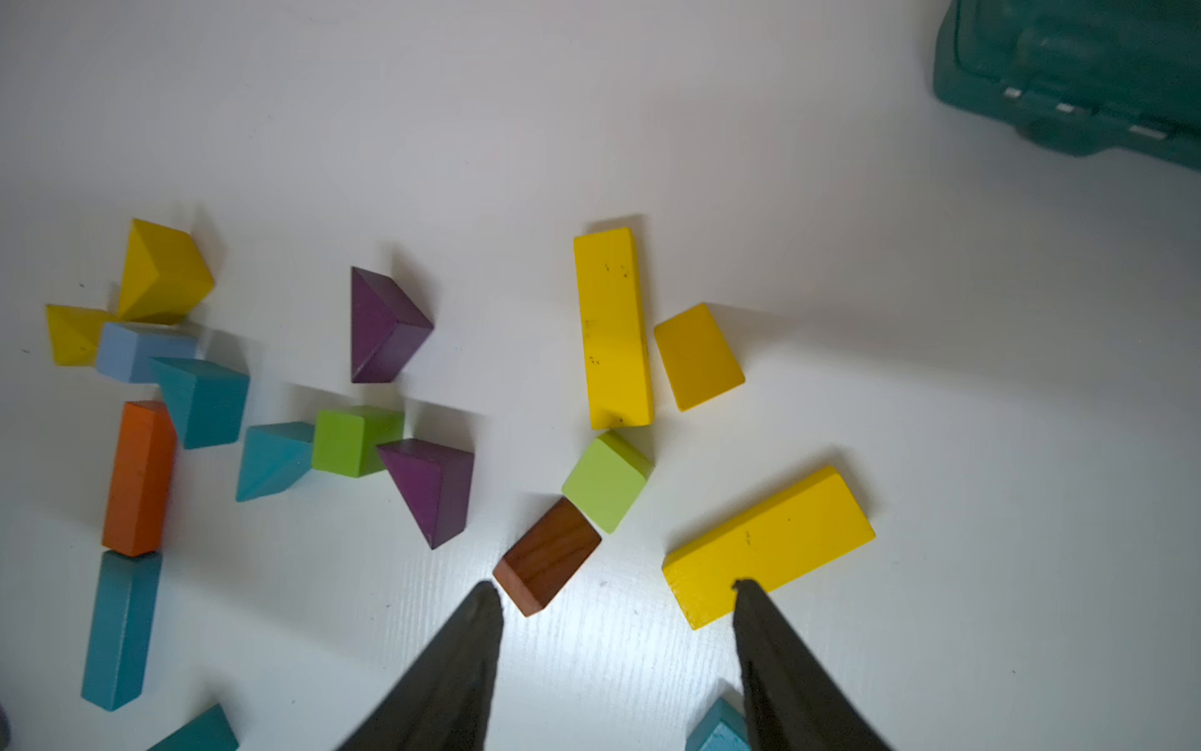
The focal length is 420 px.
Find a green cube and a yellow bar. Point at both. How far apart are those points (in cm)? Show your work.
Green cube: pixel (607, 480), depth ≈ 19.1 cm
Yellow bar: pixel (807, 525), depth ≈ 18.5 cm
Offset across the image ≈ 9.0 cm
Depth offset = 19.1 − 18.5 = 0.6 cm
Total distance = √(offset across the image² + depth offset²) = √(9.0² + 0.6²) = 9.0 cm
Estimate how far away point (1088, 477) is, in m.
0.179
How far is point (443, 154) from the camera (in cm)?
24.7
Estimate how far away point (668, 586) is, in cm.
21.2
